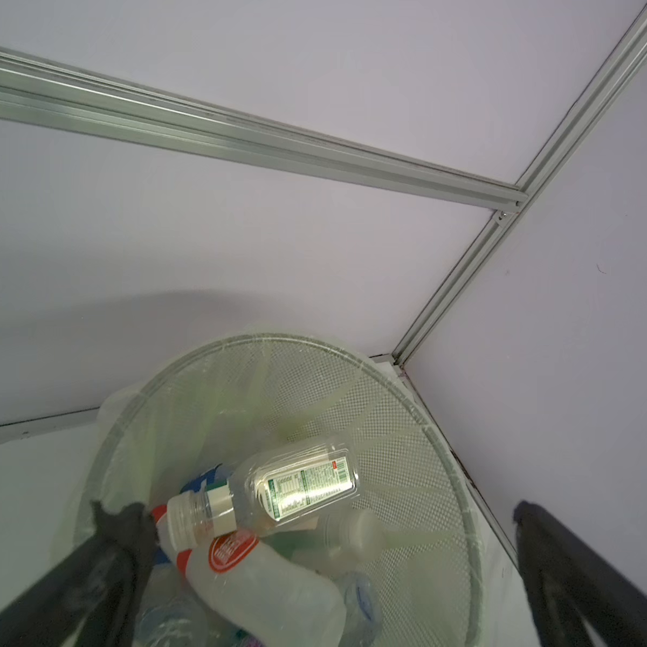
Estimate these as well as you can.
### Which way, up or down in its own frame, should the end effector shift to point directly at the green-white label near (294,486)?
Down.

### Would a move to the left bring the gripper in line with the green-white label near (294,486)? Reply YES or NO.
YES.

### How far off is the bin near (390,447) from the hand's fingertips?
Roughly 10.2 inches.

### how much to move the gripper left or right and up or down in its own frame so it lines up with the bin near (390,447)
Right by 1.9 inches, down by 6.6 inches.

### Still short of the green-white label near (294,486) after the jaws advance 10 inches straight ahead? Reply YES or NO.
NO.

